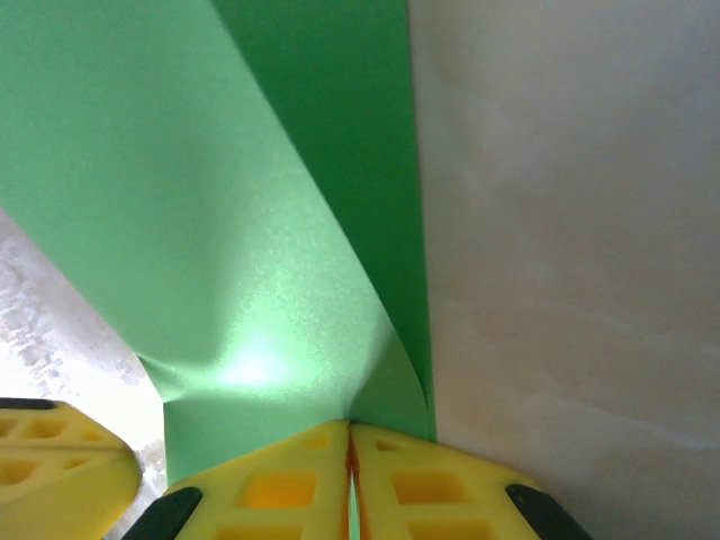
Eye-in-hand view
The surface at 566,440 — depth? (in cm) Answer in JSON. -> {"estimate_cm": 6.1}
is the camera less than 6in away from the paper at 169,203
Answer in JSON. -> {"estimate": true}
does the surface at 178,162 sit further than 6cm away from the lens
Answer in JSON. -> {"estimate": true}
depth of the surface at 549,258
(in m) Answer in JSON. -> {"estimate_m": 0.053}
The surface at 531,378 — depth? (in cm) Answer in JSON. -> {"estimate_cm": 6.1}
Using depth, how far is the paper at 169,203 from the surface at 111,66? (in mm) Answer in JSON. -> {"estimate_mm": 27}
